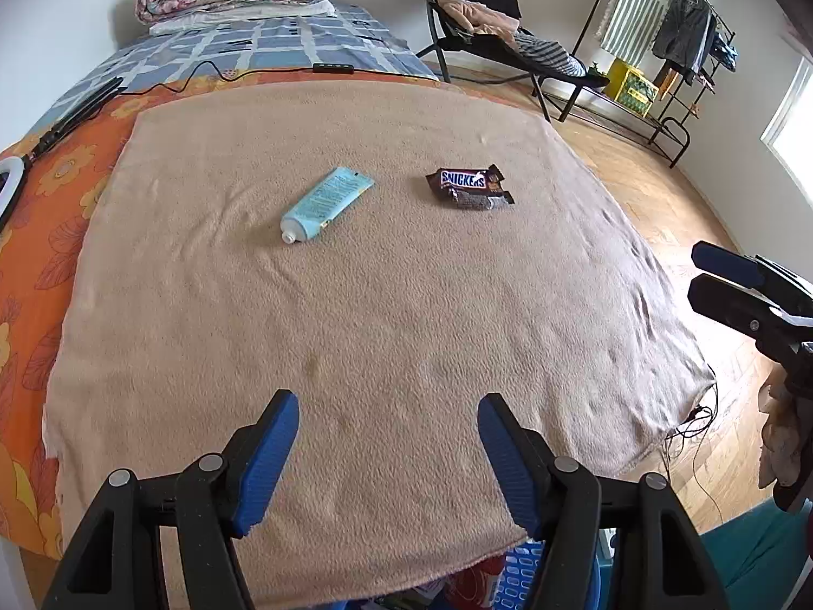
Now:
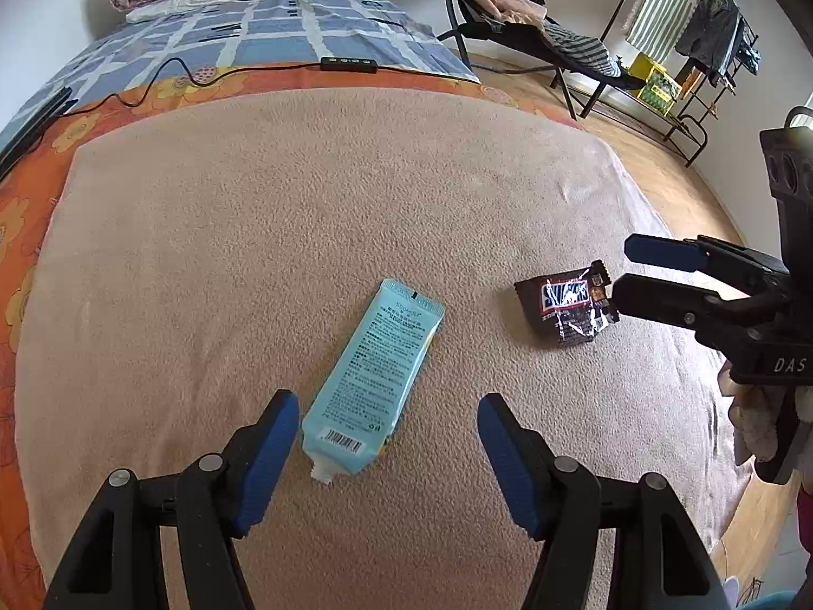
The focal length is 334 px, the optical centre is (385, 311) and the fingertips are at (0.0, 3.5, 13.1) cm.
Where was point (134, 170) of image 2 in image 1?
[188, 122]
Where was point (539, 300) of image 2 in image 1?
[439, 179]
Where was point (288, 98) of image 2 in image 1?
[289, 86]
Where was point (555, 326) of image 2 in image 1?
[449, 191]
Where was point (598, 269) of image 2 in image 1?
[494, 171]
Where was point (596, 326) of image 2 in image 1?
[490, 201]
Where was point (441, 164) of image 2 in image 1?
[386, 121]
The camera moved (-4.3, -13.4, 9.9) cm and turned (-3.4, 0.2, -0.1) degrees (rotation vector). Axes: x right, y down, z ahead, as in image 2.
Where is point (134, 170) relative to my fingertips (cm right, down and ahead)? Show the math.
In image 1: (188, 122)
Lens distortion: too large to triangulate
Estimated depth ~ 18.1 cm
Right of the camera ~ -18.8 cm
Down from the camera ~ -10.5 cm
Offset = (right, down, depth) - fingertips = (-18.8, -10.5, 18.1) - (0.0, 3.5, 13.1) = (-18.8, -14.0, 5.0) cm
Would closing now pinch that exact spot? no
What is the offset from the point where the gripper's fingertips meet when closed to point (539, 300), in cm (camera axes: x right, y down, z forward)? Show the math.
In image 1: (439, 179)
Lens distortion: too large to triangulate
Estimated depth ~ 18.7 cm
Right of the camera ~ 9.3 cm
Down from the camera ~ -0.7 cm
Offset = (right, down, depth) - fingertips = (9.3, -0.7, 18.7) - (0.0, 3.5, 13.1) = (9.3, -4.2, 5.6) cm
Would closing now pinch that exact spot? no
